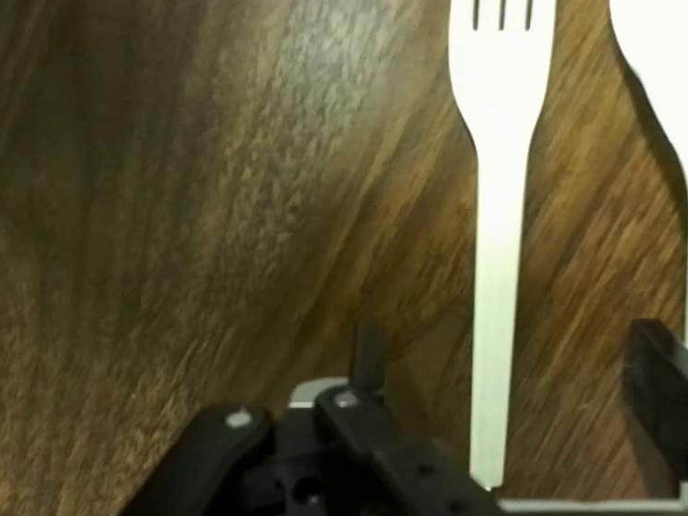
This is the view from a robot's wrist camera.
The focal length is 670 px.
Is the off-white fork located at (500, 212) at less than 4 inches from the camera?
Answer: No.
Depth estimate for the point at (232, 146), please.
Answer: 7 inches.
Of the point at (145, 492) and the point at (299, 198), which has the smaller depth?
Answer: The point at (145, 492).
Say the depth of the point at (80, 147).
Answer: 7 inches.
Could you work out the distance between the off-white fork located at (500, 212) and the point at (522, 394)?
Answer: 2 inches.
